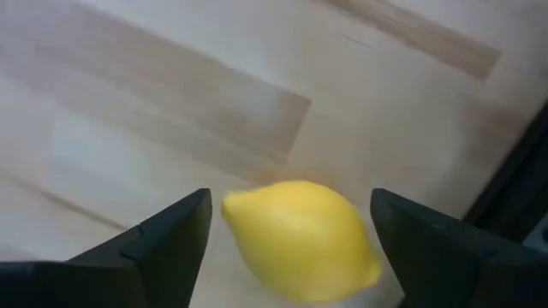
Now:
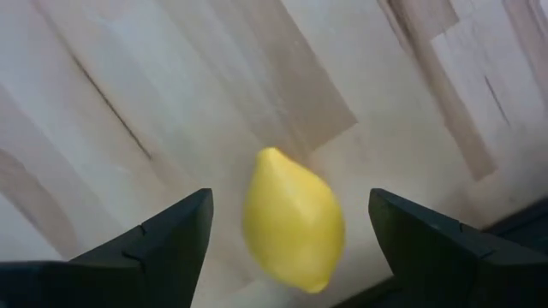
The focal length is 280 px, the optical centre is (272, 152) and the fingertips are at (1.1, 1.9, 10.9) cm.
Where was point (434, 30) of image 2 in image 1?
out of view
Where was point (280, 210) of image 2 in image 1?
[281, 243]
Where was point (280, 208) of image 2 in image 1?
[281, 241]
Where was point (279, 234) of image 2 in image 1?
[287, 264]
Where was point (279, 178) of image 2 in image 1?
[263, 206]
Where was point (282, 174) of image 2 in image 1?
[264, 201]
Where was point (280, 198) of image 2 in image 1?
[277, 230]
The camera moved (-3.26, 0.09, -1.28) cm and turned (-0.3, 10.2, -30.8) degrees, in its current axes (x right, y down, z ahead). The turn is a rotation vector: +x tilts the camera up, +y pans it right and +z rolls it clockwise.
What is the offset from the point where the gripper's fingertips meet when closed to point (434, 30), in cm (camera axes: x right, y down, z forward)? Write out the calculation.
Match in image 1: out of view, so can't triangulate
Depth by eye ≈ 11.8 cm
Right of the camera = (x - centre x) * depth / focal length = (434 - 272) * 11.8 / 280 = 6.8 cm
Down from the camera = (y - centre y) * depth / focal length = (30 - 152) * 11.8 / 280 = -5.1 cm
Offset = (right, down, depth) - fingertips = (6.8, -5.1, 11.8) - (1.1, 1.9, 10.9) = (5.7, -7.0, 0.9) cm
Between the fingers? no
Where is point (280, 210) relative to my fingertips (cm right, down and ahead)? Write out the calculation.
Match in image 1: (281, 243)
Lens distortion: small
With the camera's turn undone = (281, 243) rotated by (0.3, -10.2, 30.8) degrees = (184, 222)
Parallax in x = 184 - 280 = -96 px
Pixels from centre = 184 - 272 = -88 px
Depth = (focal length * move right - pixels from centre * move ahead) / parallax = (280 * (-3.26) - (-88) * (-1.28)) / (-96) = (-912.8 - 112.64) / (-96) = -1025.44 / (-96) = 10.7 cm
Right of the camera = (x - centre x) * depth / focal length = (280 - 272) * 10.7 / 280 = 0.3 cm
Down from the camera = (y - centre y) * depth / focal length = (210 - 152) * 10.7 / 280 = 2.2 cm
Offset = (right, down, depth) - fingertips = (0.3, 2.2, 10.7) - (1.1, 1.9, 10.9) = (-0.8, 0.3, -0.2) cm
Between the fingers? yes
